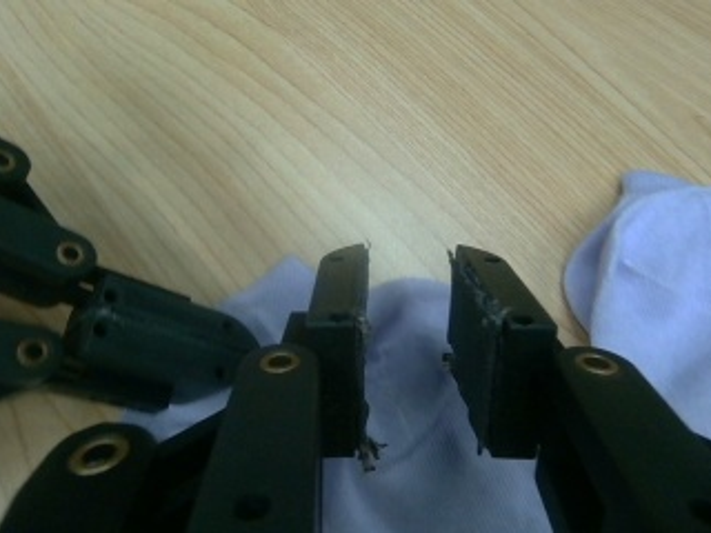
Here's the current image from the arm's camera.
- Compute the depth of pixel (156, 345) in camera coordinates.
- It's about 9.9 cm away.
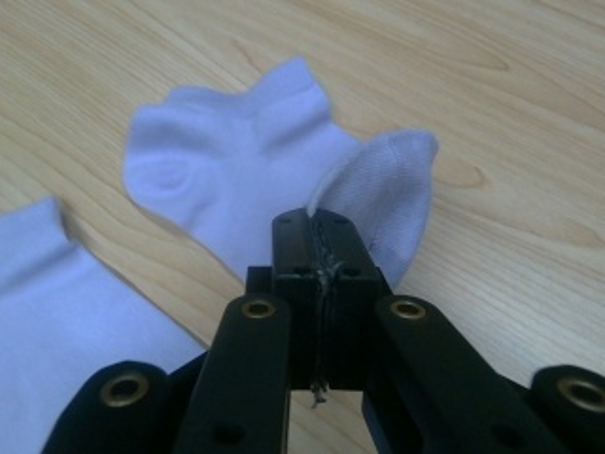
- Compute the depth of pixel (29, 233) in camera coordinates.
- It's about 16.0 cm away.
